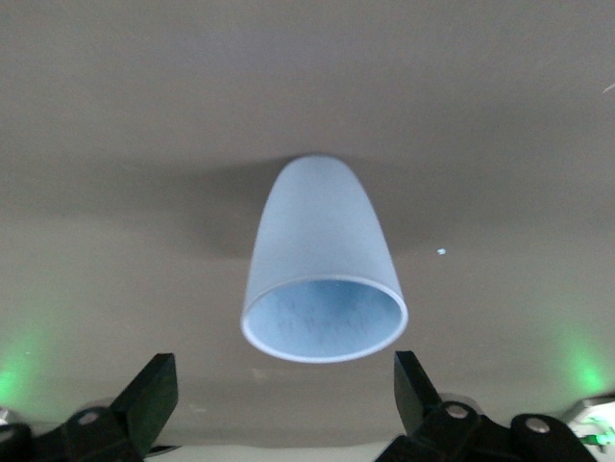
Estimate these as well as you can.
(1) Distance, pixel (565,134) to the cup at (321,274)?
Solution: 189 mm
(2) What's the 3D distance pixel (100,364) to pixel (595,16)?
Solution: 518 mm
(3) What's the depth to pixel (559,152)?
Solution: 240 mm
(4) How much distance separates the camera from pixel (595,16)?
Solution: 185 mm
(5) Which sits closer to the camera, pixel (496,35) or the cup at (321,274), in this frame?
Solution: The cup at (321,274)
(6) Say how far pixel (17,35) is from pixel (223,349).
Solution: 320 mm
